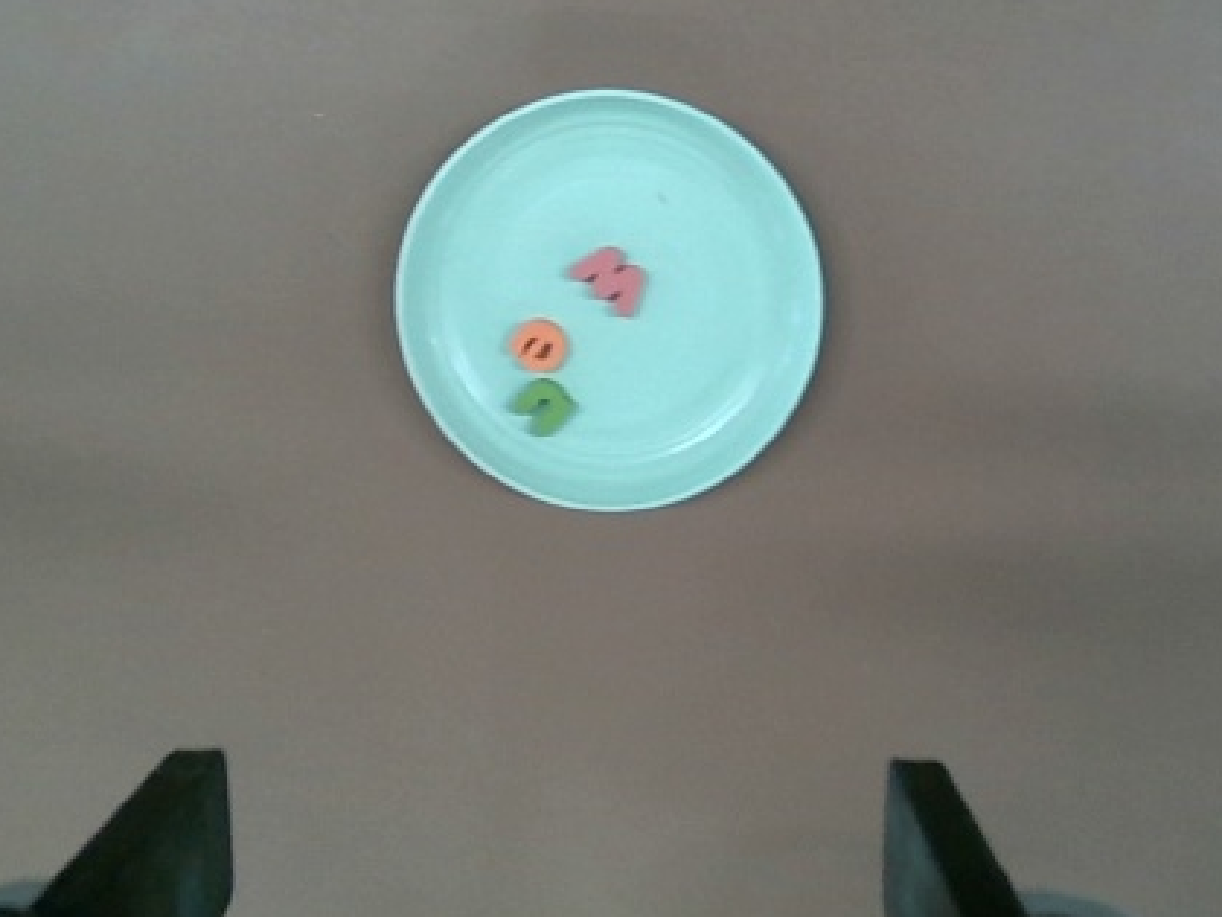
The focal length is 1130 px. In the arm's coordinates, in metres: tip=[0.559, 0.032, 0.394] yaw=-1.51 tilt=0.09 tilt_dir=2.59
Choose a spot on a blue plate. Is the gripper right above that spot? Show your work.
Blue plate: at (682, 385)
Where the gripper would land: (652, 345)
Offset right in the picture: about 0.015 m
Offset up in the picture: about -0.020 m
Picture right, in the arm's axes = (cos(yaw), sin(yaw)) = (cos(-1.51), sin(-1.51)) = (0.061, -0.998)
Picture up, in the arm's axes = (-sin(yaw), cos(yaw)) = (0.998, 0.061)
Move = offset right * picture right + offset up * picture up = 0.015 * (0.061, -0.998) + (-0.020) * (0.998, 0.061) = (-0.019, -0.016) m
Goal = tip + move = (0.559, 0.032) + (-0.019, -0.016) = (0.540, 0.016) m
Distance to move = sqrt((-0.019)^2 + (-0.016)^2) = 0.025 m
Lined up (within 0.02 m)? 0.025 >= 0.02, so no
